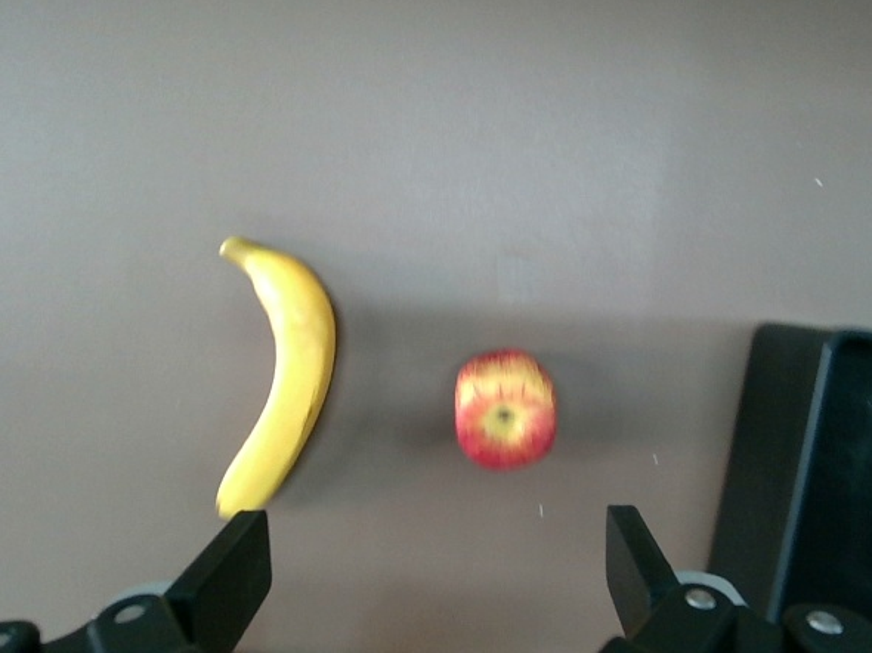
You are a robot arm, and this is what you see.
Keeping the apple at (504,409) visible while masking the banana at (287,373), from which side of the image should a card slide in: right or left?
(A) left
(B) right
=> (A)
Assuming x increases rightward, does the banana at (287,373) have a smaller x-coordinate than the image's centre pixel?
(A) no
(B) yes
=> (B)
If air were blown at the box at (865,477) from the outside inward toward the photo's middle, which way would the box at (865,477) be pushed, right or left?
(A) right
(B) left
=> (B)
